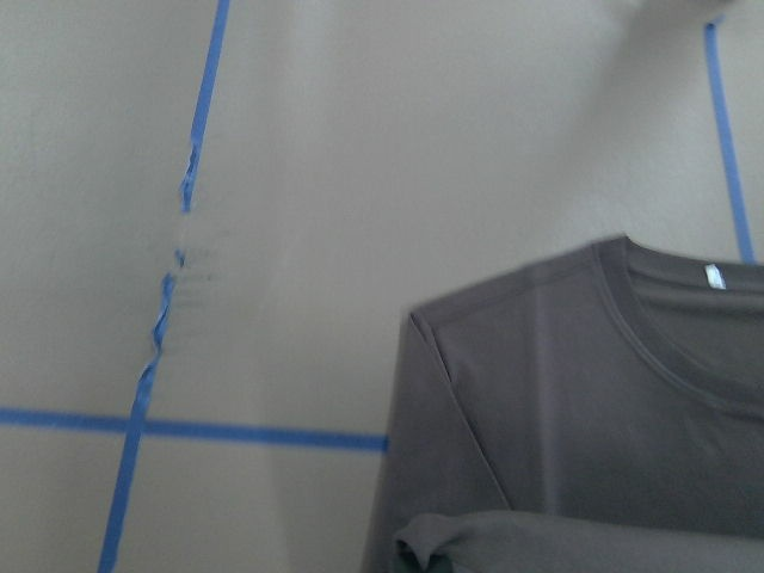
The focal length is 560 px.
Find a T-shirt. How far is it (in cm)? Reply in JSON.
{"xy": [585, 384], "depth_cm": 35.5}
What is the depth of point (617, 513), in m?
0.330
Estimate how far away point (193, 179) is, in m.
0.400
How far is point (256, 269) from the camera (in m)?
0.379
